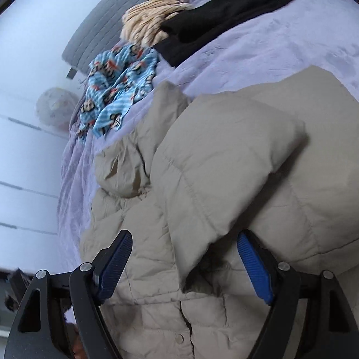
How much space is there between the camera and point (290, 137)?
10.4 centimetres

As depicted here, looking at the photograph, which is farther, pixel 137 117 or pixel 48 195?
pixel 48 195

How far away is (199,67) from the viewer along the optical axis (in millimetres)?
309

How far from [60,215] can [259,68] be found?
95.6 cm

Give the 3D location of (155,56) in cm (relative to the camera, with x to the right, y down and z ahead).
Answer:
(-8.9, -44.7, 49.3)

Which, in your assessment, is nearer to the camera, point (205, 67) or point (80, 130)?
point (205, 67)

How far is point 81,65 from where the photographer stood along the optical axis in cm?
114.4

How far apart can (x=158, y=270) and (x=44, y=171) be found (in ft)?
6.19

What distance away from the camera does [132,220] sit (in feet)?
0.88

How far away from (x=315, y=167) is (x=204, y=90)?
248 millimetres

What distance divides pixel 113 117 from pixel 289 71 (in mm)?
482

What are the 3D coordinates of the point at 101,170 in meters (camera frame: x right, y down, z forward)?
(-0.167, -0.021, 0.335)

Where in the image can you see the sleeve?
(230, 177)

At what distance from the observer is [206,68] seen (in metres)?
0.30

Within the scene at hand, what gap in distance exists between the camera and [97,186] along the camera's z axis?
19.48 inches

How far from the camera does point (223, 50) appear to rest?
0.28 m

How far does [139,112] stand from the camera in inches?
15.53

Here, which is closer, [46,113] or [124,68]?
[124,68]
